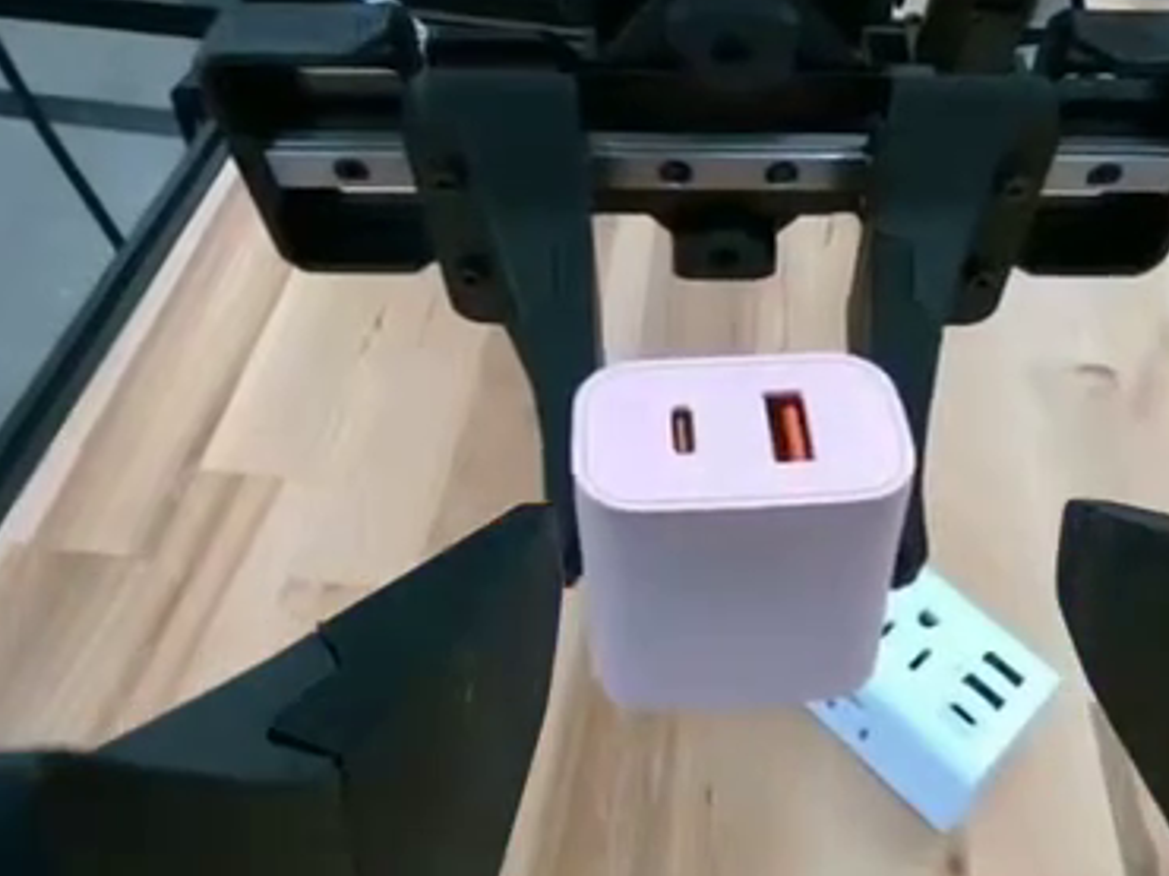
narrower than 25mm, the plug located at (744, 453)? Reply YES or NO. NO
